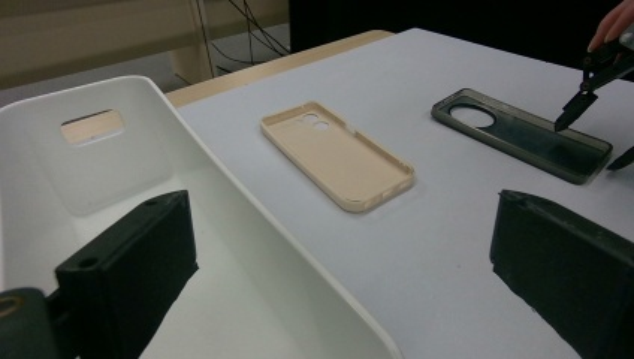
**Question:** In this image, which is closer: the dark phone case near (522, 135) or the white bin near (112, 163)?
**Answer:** The white bin is nearer.

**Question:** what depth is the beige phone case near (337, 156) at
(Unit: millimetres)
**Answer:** Estimated at 323 mm.

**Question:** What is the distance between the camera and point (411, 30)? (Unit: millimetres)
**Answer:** The depth is 638 mm.

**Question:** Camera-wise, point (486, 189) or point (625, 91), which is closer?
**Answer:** Should be point (486, 189).

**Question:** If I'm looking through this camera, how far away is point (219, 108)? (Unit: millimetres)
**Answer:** It's about 401 mm away.

